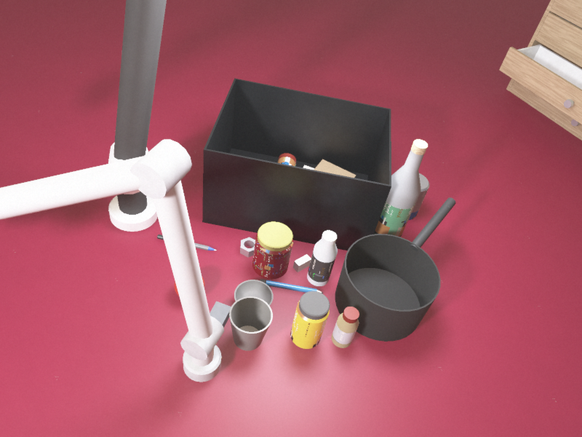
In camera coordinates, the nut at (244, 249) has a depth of 44.7 inches.
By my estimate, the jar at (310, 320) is 36.7 inches from the camera.
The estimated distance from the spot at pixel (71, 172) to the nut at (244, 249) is 21.2 inches.
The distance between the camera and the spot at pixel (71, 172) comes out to 25.4 inches.
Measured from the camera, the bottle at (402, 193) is 42.6 inches away.
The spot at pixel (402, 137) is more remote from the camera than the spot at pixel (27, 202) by 36.4 inches.
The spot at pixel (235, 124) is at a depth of 53.2 inches.
